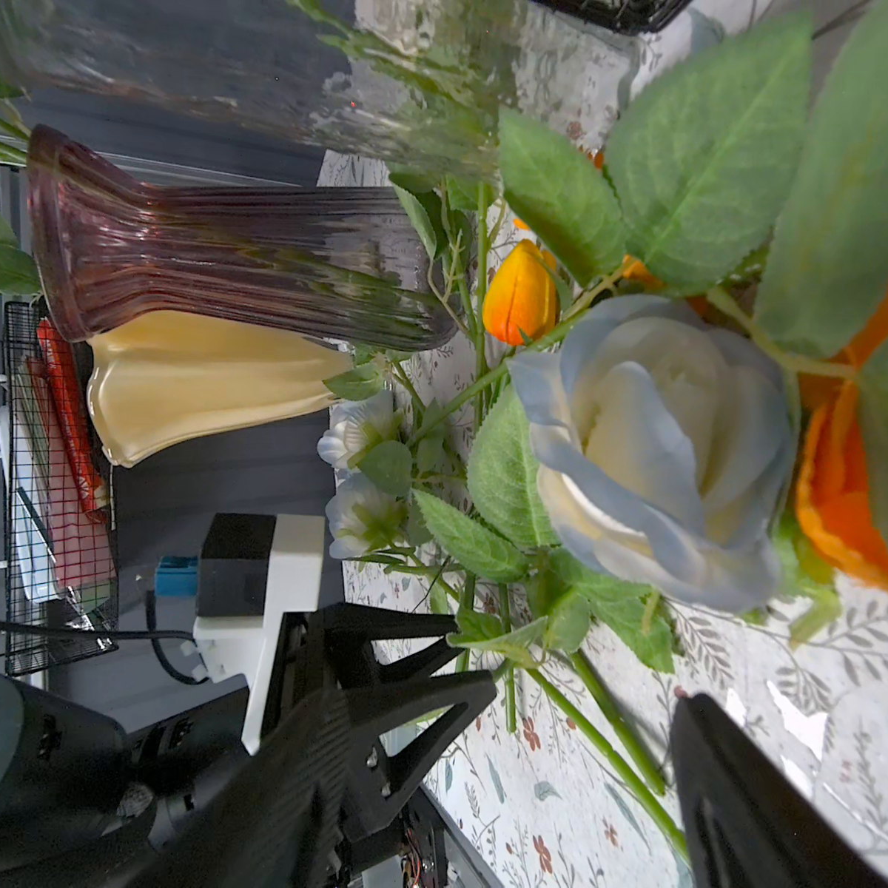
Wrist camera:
(1) In order to align with the yellow vase, should the arm translate left or right? Tell me briefly.
Solution: Left, no doubt.
(2) By how much should the gripper move forward to bring its tips level with the orange tulip at 522,297 (cm)? Tell me briefly.
Solution: Close to 16.9 cm.
(3) What's the lateral misalignment of the orange tulip at 522,297 relative to the jaws (cm)? Tell me briefly.
Solution: 0.2 cm to the right, more or less.
(4) How far forward must the end effector still travel before its fingertips draw level with the yellow vase (cm)? Tell me briefly.
Solution: I'd say 31.5 cm.
